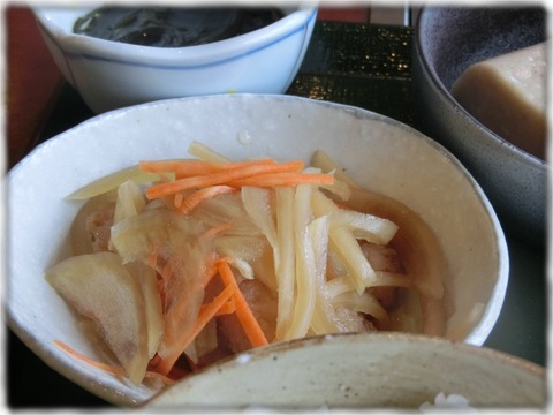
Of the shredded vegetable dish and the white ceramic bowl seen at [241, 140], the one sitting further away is the white ceramic bowl.
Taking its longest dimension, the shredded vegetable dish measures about 0.10 m.
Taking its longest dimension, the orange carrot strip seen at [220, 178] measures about 0.04 m.
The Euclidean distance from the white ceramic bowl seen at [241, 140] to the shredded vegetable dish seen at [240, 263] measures 0.05 m.
